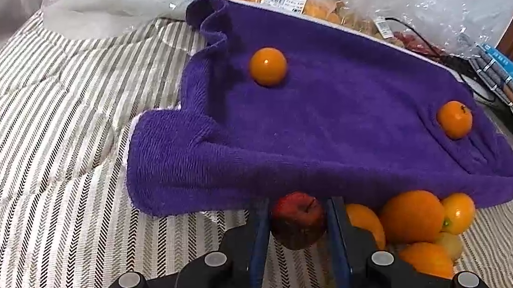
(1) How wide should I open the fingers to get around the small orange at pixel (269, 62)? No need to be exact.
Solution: 3 centimeters
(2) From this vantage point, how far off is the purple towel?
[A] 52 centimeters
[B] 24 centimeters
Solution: B
